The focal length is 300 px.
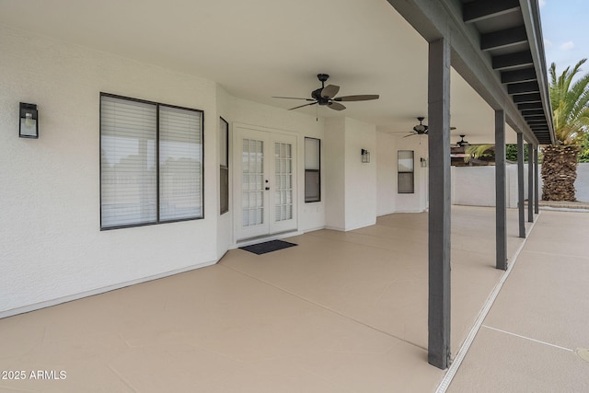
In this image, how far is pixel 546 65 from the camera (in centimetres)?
373

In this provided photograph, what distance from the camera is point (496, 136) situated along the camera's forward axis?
4.17 metres

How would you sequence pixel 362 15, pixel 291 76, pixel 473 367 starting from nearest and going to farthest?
1. pixel 473 367
2. pixel 362 15
3. pixel 291 76

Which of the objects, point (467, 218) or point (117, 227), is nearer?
point (117, 227)

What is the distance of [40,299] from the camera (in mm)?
3129

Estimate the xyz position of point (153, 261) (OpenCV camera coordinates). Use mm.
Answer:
(-1889, 874, 3979)

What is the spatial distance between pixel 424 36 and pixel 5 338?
4.17 metres

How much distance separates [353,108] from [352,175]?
5.88 feet

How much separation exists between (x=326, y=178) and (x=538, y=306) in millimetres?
5103

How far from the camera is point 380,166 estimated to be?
33.6 ft

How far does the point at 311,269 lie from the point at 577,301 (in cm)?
307

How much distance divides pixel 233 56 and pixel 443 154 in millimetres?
2755

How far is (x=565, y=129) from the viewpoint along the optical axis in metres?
11.2

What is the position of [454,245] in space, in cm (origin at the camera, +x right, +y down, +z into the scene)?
(314, 96, 586)

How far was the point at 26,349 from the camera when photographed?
238 centimetres

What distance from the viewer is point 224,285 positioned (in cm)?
376

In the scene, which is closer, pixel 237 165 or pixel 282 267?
pixel 282 267

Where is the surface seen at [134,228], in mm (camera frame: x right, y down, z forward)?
(-2046, 413, 3812)

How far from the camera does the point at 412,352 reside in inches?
90.6

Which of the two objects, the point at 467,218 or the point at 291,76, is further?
the point at 467,218

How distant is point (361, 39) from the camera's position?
10.5 ft

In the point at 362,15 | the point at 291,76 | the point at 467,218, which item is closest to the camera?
the point at 362,15

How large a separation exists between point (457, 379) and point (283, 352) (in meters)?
1.22
